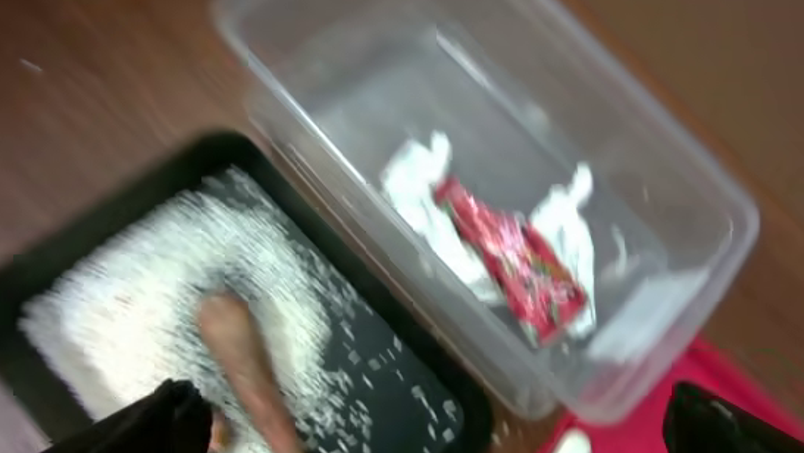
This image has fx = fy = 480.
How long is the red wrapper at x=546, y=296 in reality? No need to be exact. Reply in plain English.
Estimated 12 centimeters.
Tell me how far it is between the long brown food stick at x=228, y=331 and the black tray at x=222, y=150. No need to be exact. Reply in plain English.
My estimate is 13 centimeters.
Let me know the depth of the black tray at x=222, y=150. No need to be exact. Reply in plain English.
Close to 33 centimeters.
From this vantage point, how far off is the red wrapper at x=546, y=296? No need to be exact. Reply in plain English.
Roughly 33 centimeters from the viewpoint.
